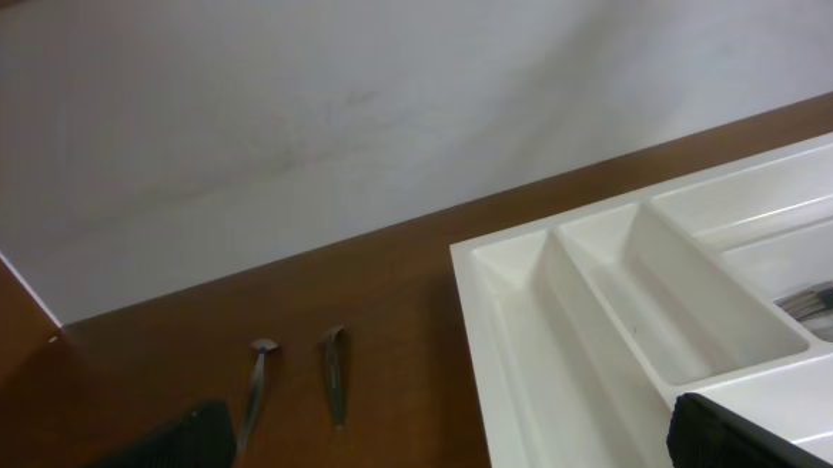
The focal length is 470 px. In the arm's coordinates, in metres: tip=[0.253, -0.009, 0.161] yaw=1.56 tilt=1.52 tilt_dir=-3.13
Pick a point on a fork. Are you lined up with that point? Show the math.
Fork: at (832, 294)
Where the gripper would land if lowered vertically: below the picture
Error right in the picture ≈ 0.221 m
Error up in the picture ≈ 0.195 m
Picture right, in the arm's axes = (cos(yaw), sin(yaw)) = (cos(1.56), sin(1.56)) = (0.011, 1.000)
Picture up, in the arm's axes = (-sin(yaw), cos(yaw)) = (-1.000, 0.011)
Move = error right × picture right + error up × picture up = 0.221 × (0.011, 1.000) + 0.195 × (-1.000, 0.011) = (-0.193, 0.223) m
New position = tip + move = (0.253, -0.009) + (-0.193, 0.223) = (0.060, 0.214) m
Distance to move = √((-0.193)² + 0.223²) = 0.295 m
Lined up (within 0.02 m)? 0.295 ≥ 0.02, so no
